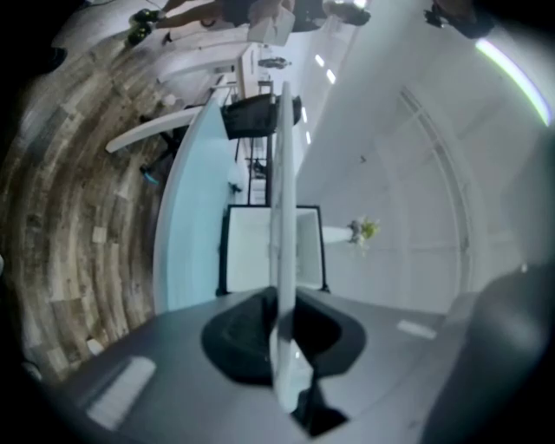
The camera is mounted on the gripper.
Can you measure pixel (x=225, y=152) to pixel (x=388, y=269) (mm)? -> ~3258mm
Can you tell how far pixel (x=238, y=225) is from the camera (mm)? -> ~674mm
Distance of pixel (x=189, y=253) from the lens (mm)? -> ~321mm
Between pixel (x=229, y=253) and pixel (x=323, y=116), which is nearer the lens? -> Pixel (x=229, y=253)
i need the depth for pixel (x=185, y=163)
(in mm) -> ~288mm
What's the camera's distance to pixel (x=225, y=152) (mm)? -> ~571mm
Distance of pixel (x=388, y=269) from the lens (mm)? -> ~2139mm
